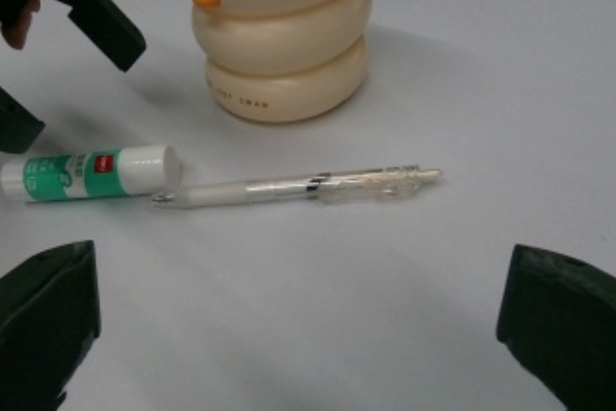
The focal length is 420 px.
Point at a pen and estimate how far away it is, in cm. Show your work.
Pixel: (392, 181)
Edge pixels: (152, 202), (437, 179)
Size in pixels = √((437 - 152)² + (202 - 179)²) = 286 px
Physical size ≈ 14.4 cm
Depth = focal length · physical size / size in pixels = 420 · 14.4 / 286 = 21.1 cm
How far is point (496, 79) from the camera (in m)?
0.24
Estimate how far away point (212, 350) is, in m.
0.17
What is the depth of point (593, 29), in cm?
25.9
